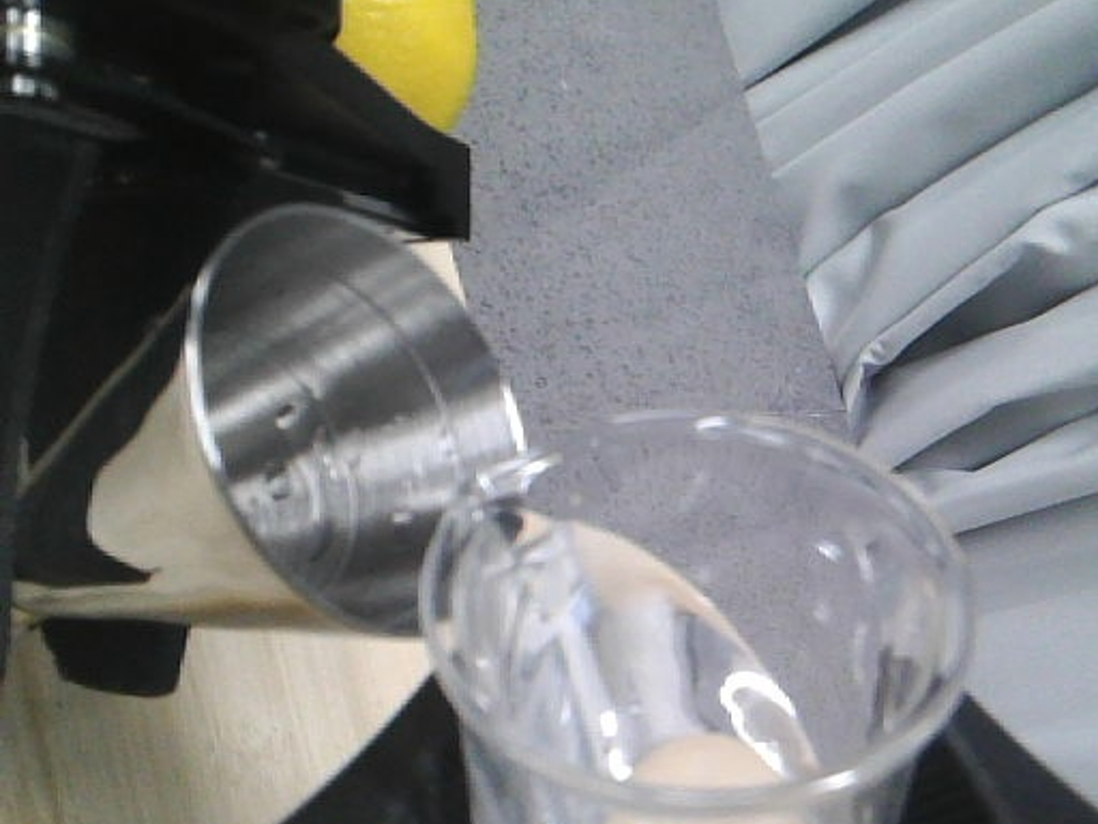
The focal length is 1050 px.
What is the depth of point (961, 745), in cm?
9.3
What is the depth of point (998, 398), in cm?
54.5
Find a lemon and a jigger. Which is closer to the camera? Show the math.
Lemon: at (408, 28), depth: about 25.2 cm
Jigger: at (260, 473), depth: about 13.1 cm
Depths: 13.1 < 25.2
Closer: jigger
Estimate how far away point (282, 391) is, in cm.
12.7
